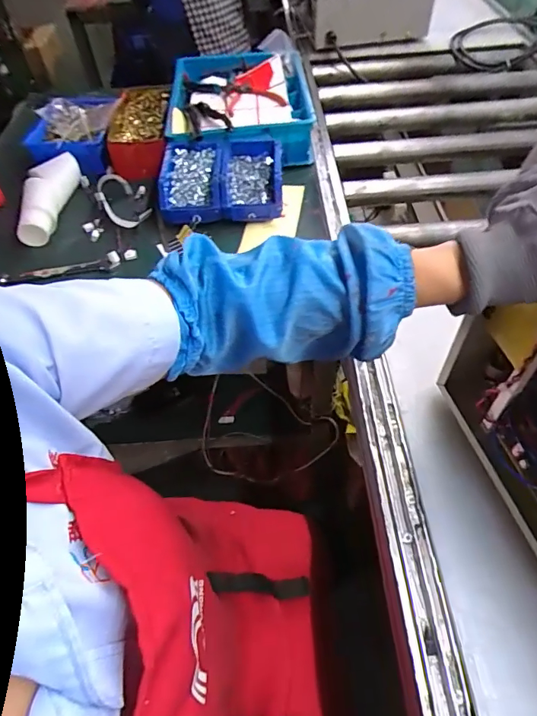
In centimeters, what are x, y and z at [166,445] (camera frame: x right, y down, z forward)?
(-23.1, 19.8, 102.9)

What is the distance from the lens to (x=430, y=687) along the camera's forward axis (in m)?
0.397

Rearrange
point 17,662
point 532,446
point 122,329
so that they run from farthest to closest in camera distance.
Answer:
point 532,446
point 122,329
point 17,662

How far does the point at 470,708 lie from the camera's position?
38.2cm

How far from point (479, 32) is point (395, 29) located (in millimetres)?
263

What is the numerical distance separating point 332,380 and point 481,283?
56.8 cm

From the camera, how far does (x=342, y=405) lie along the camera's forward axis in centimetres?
105.0

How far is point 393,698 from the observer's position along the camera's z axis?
717mm

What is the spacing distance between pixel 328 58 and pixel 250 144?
2.328 ft

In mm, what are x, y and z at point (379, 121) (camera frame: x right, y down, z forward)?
(272, -578, 1106)

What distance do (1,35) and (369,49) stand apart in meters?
1.868

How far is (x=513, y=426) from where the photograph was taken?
1.586 feet

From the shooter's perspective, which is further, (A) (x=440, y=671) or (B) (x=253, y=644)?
(B) (x=253, y=644)

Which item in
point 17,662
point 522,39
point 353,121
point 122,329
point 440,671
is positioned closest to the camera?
point 17,662

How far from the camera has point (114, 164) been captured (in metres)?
0.888

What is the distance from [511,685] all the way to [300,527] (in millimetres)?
357

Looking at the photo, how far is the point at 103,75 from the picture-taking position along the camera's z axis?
2407 millimetres

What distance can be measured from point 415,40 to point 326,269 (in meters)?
1.359

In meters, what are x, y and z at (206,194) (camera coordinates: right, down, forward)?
(-0.105, -0.278, 0.767)

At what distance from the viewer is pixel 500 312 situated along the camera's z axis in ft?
1.497

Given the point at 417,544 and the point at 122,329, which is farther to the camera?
the point at 417,544

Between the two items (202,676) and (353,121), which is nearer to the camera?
(202,676)

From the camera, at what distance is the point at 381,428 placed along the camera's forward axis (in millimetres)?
561
